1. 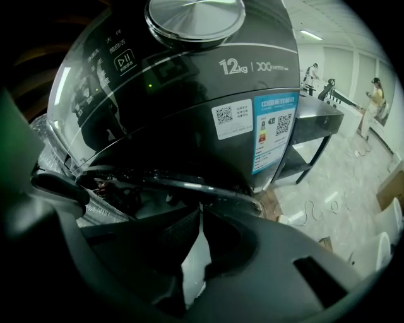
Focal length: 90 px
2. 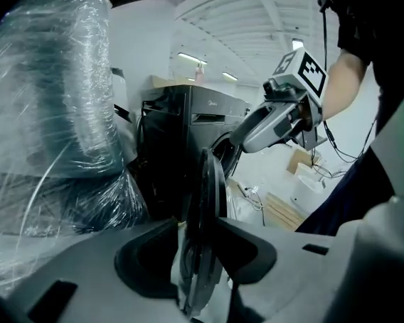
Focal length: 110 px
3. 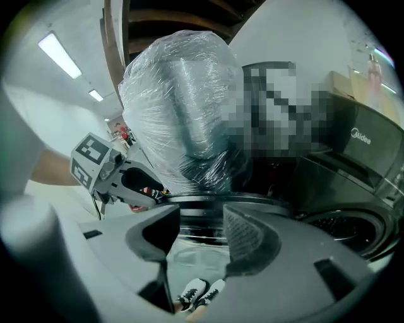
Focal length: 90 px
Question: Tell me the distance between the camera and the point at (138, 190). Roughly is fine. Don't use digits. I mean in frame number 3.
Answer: Seven inches.

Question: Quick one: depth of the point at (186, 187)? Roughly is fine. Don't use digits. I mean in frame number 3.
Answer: Fifteen inches.

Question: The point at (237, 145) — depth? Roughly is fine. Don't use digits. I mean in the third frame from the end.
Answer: Four inches.

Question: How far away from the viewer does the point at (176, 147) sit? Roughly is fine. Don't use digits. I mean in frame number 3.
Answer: Twelve inches.

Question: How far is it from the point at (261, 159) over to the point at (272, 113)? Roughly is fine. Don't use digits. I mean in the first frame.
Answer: Three inches.

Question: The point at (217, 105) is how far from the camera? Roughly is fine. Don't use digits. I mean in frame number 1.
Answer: Three inches.

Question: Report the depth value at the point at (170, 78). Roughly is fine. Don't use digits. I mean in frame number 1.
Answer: Two inches.

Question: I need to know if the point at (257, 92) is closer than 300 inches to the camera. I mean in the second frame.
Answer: Yep.

